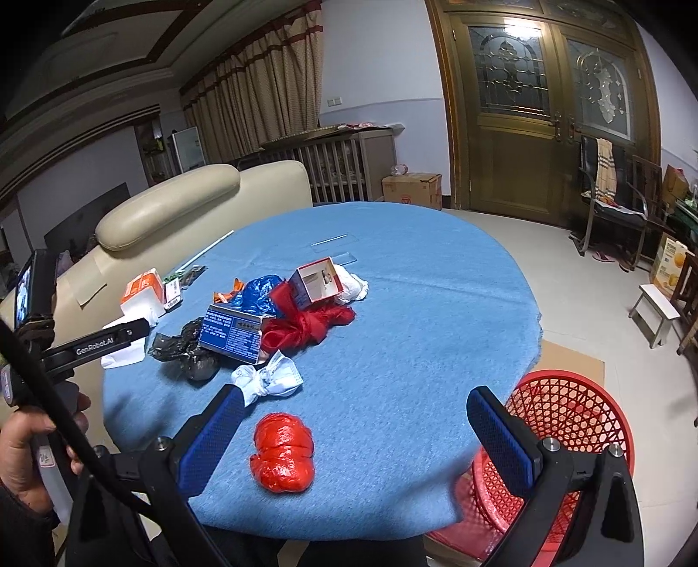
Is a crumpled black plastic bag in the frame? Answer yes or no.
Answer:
Yes
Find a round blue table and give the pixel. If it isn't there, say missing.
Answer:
(415, 349)
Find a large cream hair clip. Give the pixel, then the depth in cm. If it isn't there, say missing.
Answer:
missing
